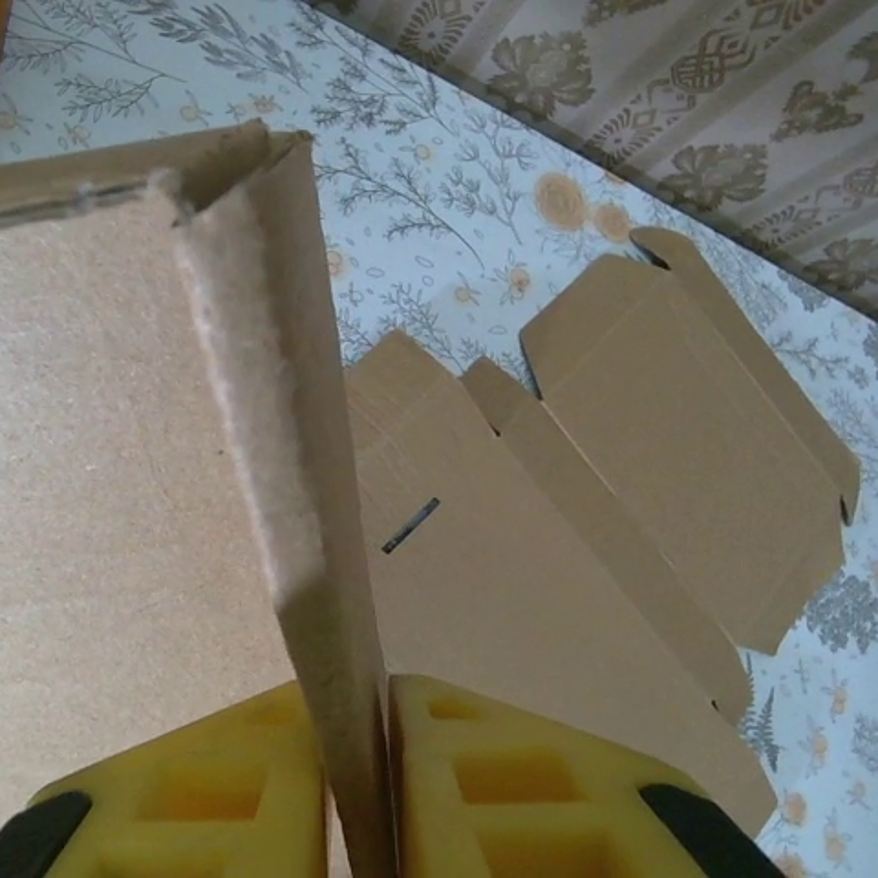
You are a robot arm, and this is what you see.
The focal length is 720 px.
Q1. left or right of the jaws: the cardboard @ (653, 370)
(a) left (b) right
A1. (b) right

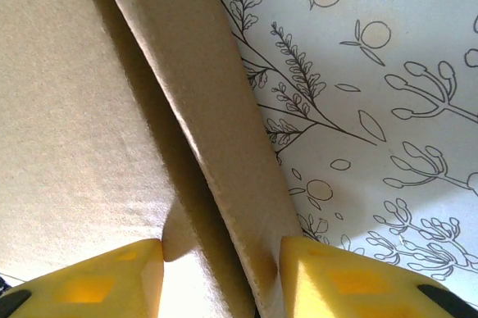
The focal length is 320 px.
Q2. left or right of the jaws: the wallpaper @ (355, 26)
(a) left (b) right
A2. (b) right

